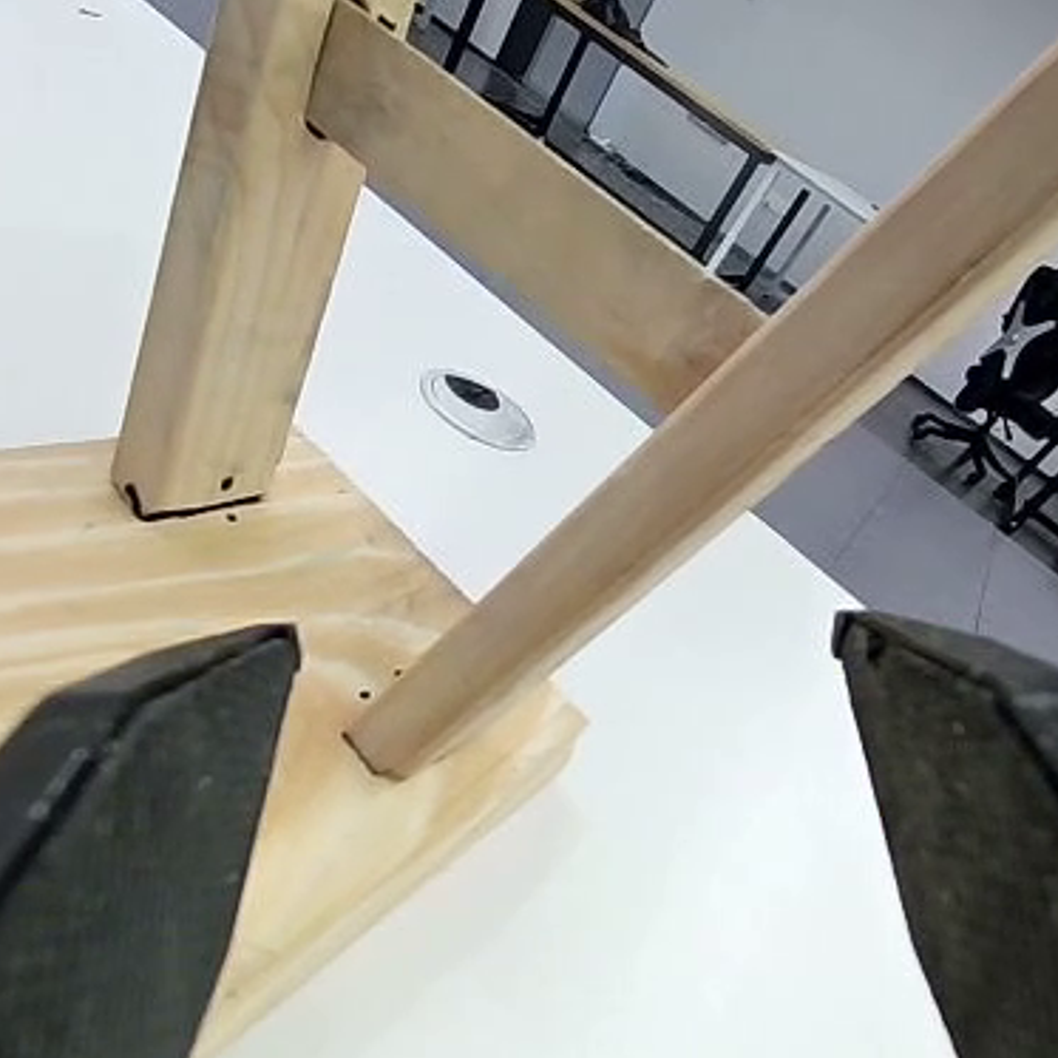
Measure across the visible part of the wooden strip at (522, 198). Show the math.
Physical size ≈ 2.3 cm
Endpoints: (476, 261), (554, 157)
Size in the image = √((554 - 476)² + (261 - 157)²) = 130 px
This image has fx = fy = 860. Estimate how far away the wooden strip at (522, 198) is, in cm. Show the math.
Depth = focal length · physical size / size in the image = 860 · 2.3 / 130 = 15.2 cm
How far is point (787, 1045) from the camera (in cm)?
21.4
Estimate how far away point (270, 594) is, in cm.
20.2
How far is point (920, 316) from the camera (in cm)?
11.7
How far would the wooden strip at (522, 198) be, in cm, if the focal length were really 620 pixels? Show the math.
Depth = focal length · physical size / size in the image = 620 · 2.3 / 130 = 11.0 cm
